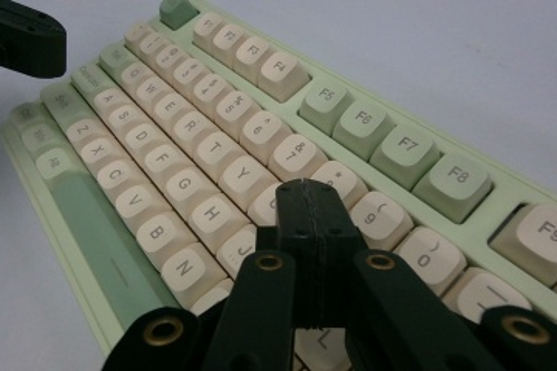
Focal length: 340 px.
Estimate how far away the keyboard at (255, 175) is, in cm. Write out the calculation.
Physical span ≈ 21.4 cm
Edges: (19, 175), (523, 177)
Span in the image = sqrt((523 - 19)^2 + (177 - 175)^2) = 504 px
Distance from the camera = focal length * physical span / span in the image = 340 * 21.4 / 504 = 14.4 cm
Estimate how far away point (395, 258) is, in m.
0.07
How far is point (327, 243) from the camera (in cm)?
7.2
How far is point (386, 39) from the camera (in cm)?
20.6
